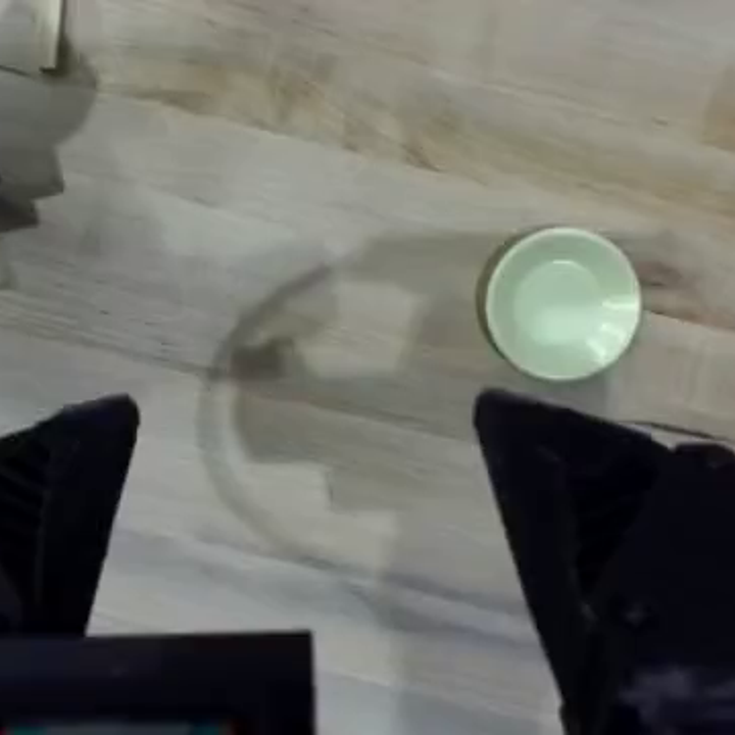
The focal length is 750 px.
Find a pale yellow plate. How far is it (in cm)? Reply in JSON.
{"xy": [562, 288], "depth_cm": 39.1}
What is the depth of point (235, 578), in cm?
41.8
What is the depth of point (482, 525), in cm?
41.1
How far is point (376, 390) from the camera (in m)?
0.406
